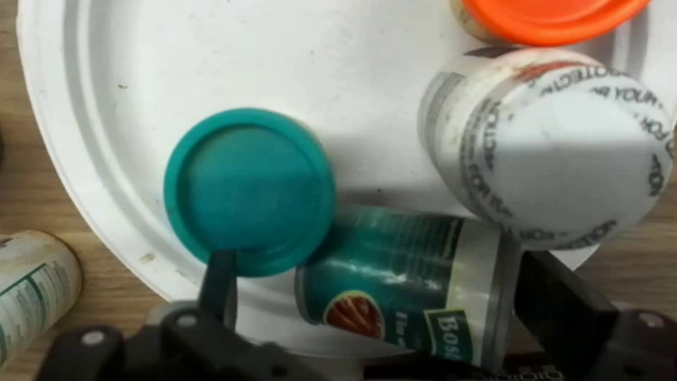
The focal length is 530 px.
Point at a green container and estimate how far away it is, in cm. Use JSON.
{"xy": [406, 279], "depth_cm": 15.4}
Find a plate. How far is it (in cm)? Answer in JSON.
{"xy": [183, 26], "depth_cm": 19.3}
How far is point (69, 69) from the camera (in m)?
0.189
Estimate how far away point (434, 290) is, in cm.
15.1
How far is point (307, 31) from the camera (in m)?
0.188
